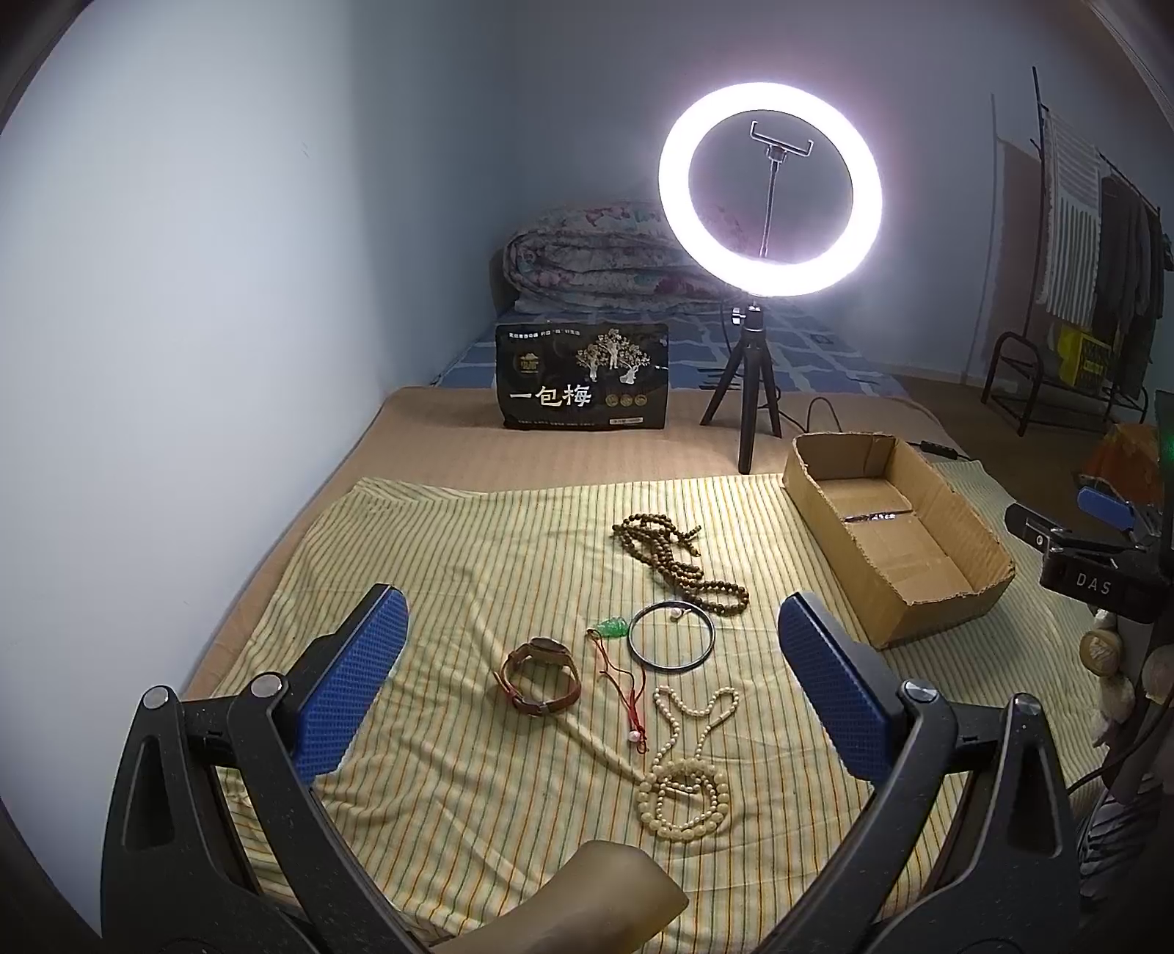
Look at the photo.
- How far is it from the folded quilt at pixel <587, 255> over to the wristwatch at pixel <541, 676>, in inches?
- 45 in
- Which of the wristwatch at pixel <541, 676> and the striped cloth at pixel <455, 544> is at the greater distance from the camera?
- the striped cloth
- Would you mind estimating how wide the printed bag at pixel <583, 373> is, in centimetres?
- 15 cm
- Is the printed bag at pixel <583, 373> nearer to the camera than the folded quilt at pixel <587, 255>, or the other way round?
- the printed bag
